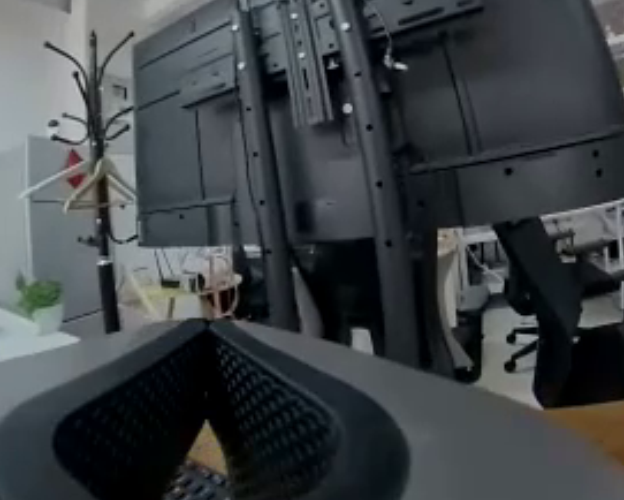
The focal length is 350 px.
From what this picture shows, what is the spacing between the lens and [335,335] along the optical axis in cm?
123.8

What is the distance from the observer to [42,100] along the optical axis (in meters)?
1.62

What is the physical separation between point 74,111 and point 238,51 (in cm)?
182.9

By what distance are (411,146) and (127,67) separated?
2302 mm

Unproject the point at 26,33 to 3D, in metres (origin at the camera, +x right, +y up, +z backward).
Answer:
(-1.833, 1.358, -1.450)

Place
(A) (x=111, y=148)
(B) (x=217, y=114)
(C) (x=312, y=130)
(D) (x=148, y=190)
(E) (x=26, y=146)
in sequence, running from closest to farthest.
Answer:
(C) (x=312, y=130) < (B) (x=217, y=114) < (D) (x=148, y=190) < (E) (x=26, y=146) < (A) (x=111, y=148)

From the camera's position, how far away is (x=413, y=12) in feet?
1.66

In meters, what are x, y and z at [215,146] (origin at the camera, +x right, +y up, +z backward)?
(-0.233, 0.252, -0.800)

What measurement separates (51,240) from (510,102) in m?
1.60

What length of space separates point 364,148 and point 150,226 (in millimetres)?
642

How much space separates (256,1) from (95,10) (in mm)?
2001

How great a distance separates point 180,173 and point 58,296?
1.848 ft

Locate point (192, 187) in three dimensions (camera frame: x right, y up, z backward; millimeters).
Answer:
(-305, 154, -844)

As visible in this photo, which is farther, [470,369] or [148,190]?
[470,369]

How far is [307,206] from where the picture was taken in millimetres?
689

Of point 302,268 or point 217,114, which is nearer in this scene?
point 217,114

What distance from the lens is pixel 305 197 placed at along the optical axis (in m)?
0.69

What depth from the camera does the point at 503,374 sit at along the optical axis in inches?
73.61

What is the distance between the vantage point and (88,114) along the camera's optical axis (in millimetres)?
846

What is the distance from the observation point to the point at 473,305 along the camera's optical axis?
3.805 feet

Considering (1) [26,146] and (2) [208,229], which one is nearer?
(2) [208,229]

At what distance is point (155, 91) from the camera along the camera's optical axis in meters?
0.87

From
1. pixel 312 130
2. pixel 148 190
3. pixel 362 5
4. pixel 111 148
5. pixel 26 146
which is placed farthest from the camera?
pixel 111 148
